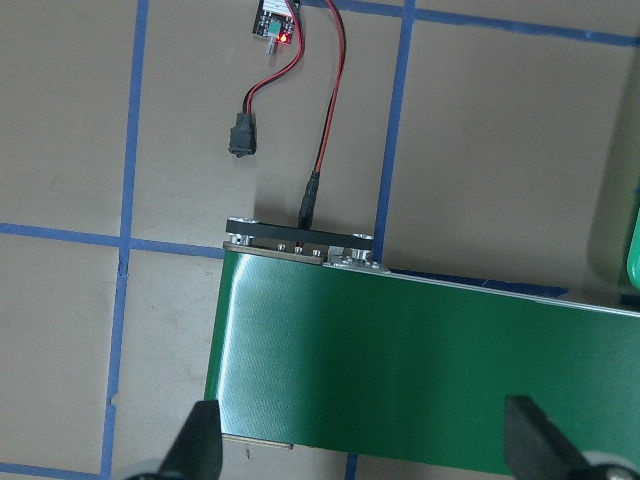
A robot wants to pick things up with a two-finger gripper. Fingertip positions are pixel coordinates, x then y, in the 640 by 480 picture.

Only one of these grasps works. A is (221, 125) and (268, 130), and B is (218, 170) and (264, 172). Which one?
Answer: A

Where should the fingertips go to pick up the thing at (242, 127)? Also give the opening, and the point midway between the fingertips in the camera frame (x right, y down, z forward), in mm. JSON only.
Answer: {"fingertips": [[220, 133], [266, 135]], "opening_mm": 42, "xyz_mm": [-73, -98, 425]}

